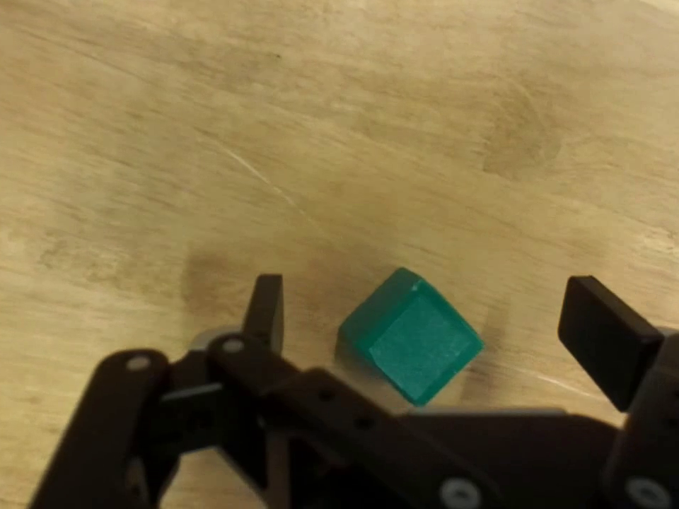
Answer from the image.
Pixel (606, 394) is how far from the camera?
5.4 inches

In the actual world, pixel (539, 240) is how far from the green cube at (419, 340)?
2.7 inches

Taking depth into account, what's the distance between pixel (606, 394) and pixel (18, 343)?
7.0 inches

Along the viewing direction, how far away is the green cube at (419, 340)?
6.7 inches

